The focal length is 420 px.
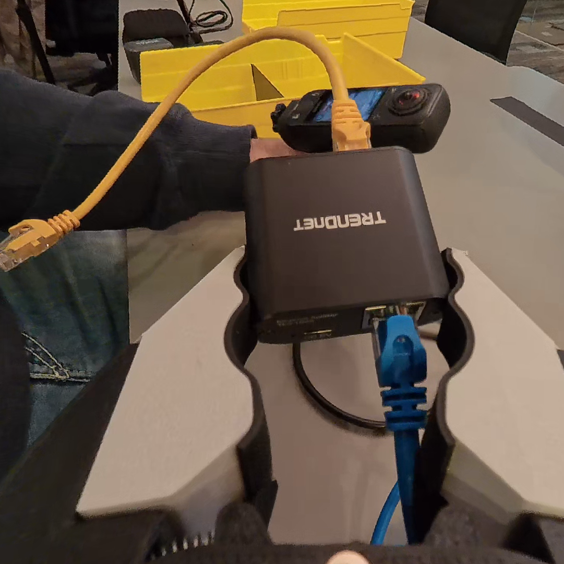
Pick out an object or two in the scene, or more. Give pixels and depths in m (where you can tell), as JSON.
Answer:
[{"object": "dark sleeve", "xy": [35, 149], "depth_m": 0.344}, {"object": "black switch", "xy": [341, 230], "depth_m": 0.112}, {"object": "yellow cord", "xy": [349, 130]}, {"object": "blue cord", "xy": [402, 360]}]

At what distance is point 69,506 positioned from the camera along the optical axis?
0.065 metres

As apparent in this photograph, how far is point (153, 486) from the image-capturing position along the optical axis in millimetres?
66

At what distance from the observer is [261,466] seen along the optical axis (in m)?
0.077

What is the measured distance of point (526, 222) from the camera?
0.421 meters

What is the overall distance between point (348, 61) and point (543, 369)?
2.070 feet

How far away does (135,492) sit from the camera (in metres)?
0.066

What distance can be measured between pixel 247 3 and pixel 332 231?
0.982m

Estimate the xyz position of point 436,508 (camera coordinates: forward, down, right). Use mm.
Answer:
(91, 53, 37)

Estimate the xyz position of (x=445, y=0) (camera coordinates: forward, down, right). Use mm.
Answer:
(1363, -937, 564)

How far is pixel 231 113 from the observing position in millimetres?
427

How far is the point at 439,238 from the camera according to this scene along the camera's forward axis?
415 mm

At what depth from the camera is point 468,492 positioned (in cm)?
6.4

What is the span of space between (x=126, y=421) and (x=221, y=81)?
0.602 meters
